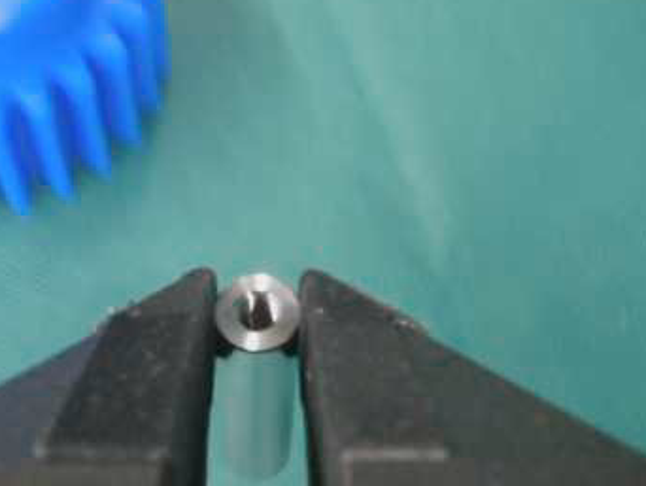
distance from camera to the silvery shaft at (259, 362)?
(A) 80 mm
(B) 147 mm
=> B
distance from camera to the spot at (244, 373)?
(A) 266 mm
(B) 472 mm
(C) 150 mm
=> C
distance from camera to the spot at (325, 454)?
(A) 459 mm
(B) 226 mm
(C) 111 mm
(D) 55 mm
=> C
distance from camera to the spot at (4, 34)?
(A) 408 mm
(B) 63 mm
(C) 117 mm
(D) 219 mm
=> D
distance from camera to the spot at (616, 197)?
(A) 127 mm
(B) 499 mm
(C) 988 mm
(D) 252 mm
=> D
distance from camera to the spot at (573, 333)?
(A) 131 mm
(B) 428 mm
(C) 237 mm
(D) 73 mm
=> C
